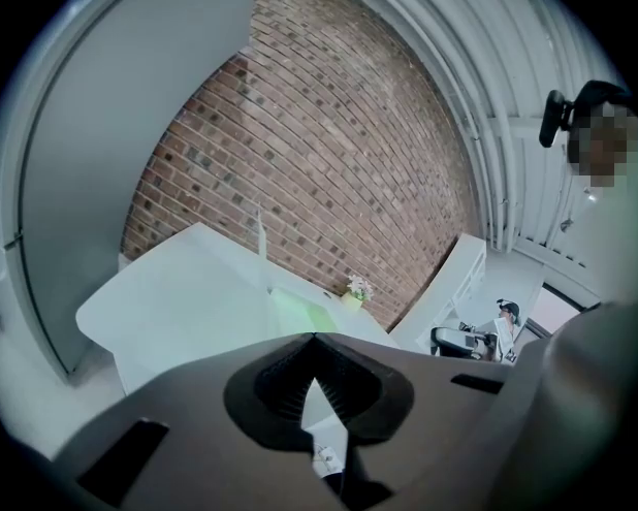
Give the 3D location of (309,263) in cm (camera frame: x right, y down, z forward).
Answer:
(-5.4, 4.5, 84.8)

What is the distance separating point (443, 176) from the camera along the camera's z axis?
97.9cm

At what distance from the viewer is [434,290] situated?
125.7cm

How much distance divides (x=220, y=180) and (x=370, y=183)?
0.740m

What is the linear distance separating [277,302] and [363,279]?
2.379 feet

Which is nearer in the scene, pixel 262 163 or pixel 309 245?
pixel 262 163

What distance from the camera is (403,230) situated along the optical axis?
3.329 ft

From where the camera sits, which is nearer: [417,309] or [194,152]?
[194,152]

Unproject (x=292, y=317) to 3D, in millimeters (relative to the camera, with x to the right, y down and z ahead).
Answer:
(-81, 193, 461)

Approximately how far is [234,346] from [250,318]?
9.5cm

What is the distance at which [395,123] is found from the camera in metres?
0.699

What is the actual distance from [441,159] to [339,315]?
53.23 inches

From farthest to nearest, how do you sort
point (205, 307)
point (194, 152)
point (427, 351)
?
point (427, 351) → point (194, 152) → point (205, 307)

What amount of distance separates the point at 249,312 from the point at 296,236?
0.477 meters

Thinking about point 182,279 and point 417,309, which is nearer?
point 182,279

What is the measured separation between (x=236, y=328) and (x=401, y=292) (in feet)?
4.487

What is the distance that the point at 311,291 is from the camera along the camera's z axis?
766 mm

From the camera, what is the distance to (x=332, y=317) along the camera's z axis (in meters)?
0.651

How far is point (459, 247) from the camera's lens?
48.42 inches

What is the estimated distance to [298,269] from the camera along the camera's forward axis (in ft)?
2.759

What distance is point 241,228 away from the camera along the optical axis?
0.654m

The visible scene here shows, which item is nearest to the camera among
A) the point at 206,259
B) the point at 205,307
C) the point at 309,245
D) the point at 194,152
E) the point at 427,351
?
the point at 205,307

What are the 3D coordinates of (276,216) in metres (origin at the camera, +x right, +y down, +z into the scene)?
(-0.197, -0.182, 0.692)
